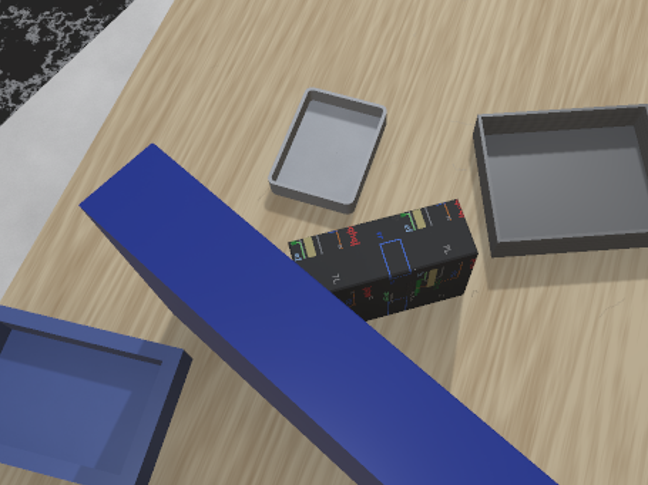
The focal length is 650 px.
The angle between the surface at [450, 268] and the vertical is 0°.
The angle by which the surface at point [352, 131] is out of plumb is 90°.
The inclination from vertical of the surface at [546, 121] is 0°.
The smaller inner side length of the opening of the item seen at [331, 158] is 4.5 cm.
